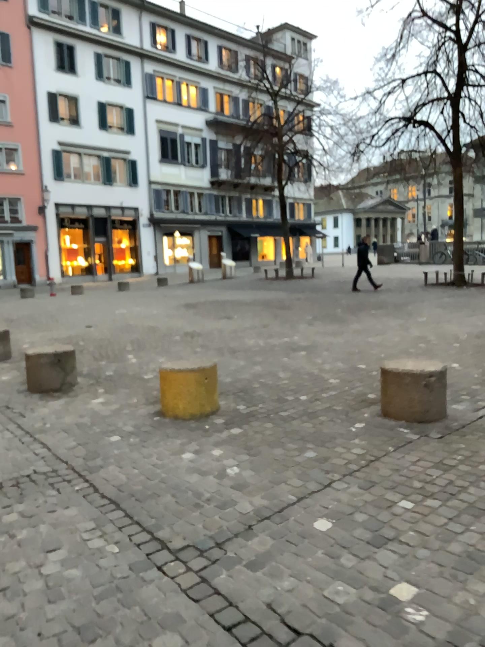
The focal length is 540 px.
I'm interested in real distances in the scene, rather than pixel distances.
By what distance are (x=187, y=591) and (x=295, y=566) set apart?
48 centimetres

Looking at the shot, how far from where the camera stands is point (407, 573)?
7.31ft

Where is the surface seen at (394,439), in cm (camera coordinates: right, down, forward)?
(106, 85, 374)

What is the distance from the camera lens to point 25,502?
3.05 meters

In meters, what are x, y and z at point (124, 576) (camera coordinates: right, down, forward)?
(-0.50, 1.11, 2.31)

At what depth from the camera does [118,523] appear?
2775 millimetres

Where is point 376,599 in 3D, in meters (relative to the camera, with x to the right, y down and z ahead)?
(0.52, 1.09, 2.09)

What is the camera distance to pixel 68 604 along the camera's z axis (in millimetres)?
2121

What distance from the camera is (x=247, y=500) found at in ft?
9.71

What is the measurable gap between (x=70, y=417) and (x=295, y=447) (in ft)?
6.86

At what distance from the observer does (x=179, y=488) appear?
3162 millimetres

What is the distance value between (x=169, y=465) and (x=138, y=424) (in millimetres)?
902

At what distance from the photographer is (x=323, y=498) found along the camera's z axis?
9.62ft

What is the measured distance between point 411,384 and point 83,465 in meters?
2.41

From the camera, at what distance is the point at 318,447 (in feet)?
12.0

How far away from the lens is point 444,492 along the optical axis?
2.91 m
